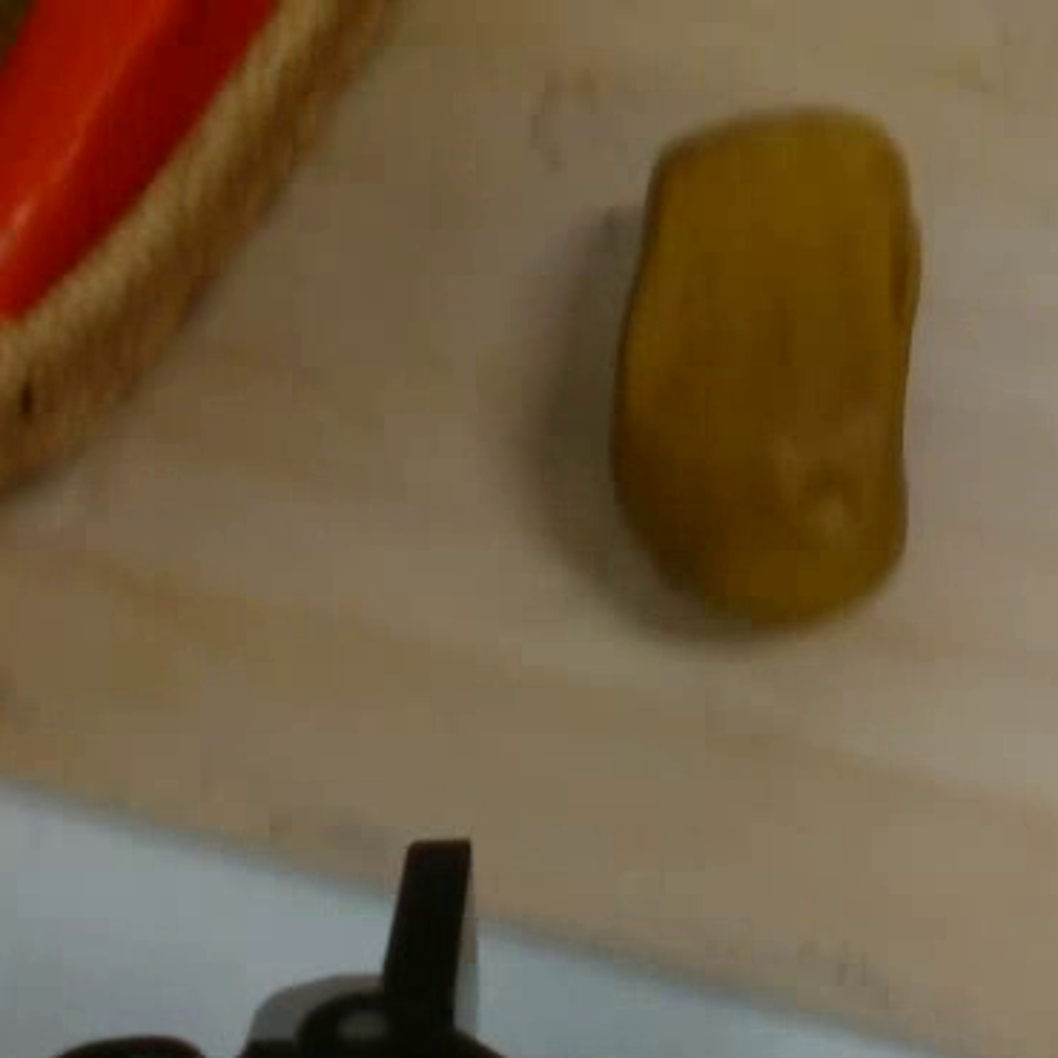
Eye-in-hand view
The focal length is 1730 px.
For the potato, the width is 4.9 centimetres.
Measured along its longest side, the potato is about 9.1 centimetres.
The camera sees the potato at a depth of 28.8 centimetres.
